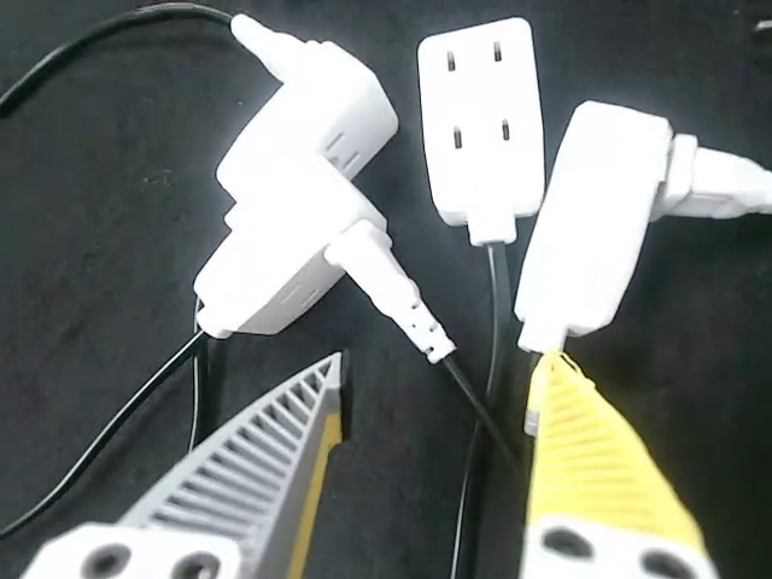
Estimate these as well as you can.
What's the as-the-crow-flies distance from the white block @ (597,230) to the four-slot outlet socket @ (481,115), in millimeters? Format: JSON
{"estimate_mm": 44}

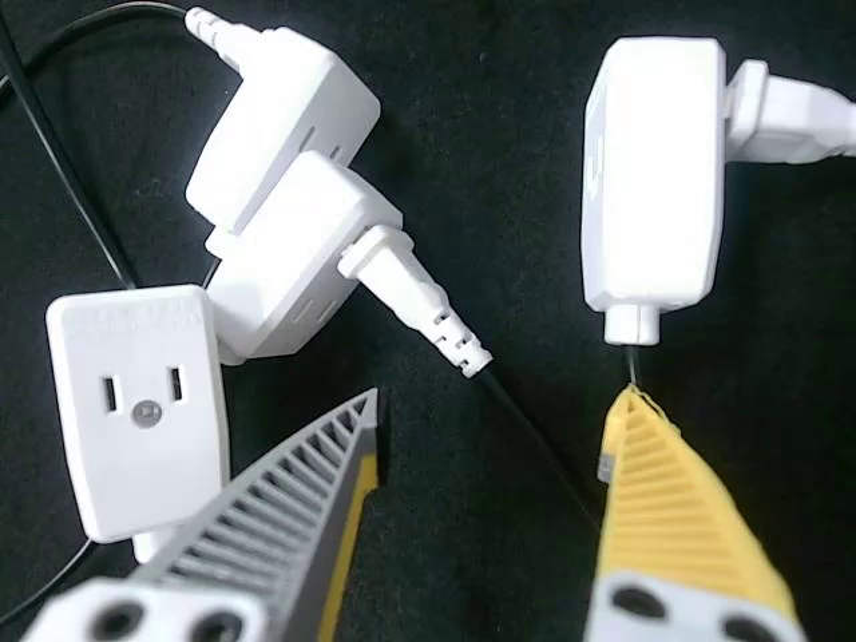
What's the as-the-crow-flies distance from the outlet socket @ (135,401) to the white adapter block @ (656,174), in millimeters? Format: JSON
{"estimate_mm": 106}

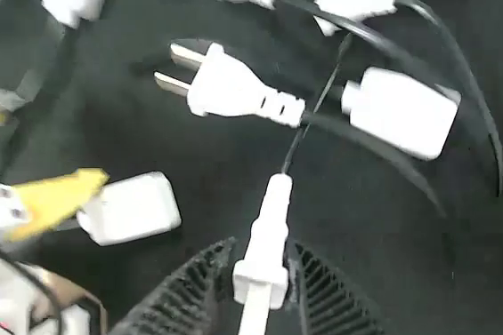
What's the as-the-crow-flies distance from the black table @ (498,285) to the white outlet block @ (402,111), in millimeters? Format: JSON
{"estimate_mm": 115}

